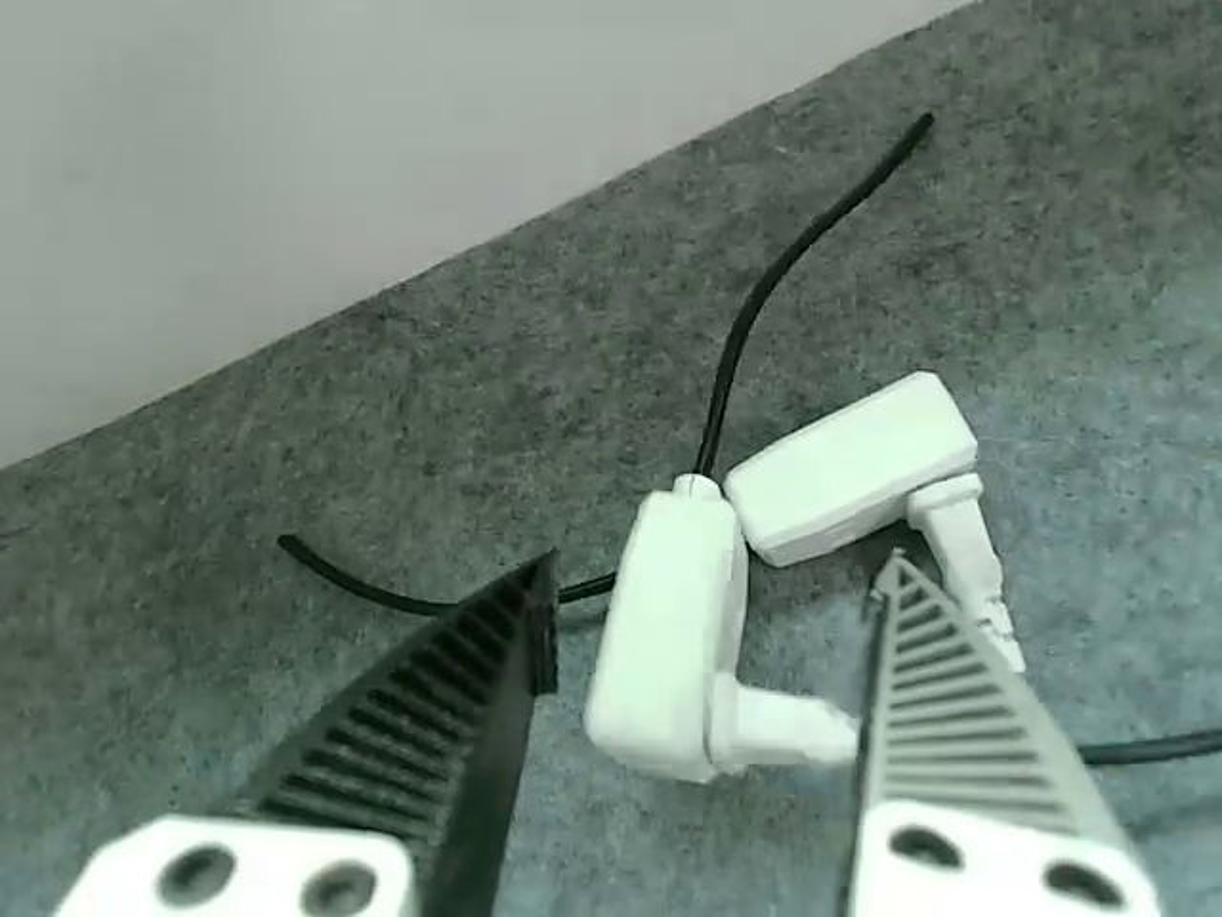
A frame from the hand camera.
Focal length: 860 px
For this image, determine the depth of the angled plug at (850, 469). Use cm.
Roughly 18 centimeters.

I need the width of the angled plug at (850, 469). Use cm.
Roughly 3 centimeters.

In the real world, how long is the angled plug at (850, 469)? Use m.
Roughly 0.05 meters.

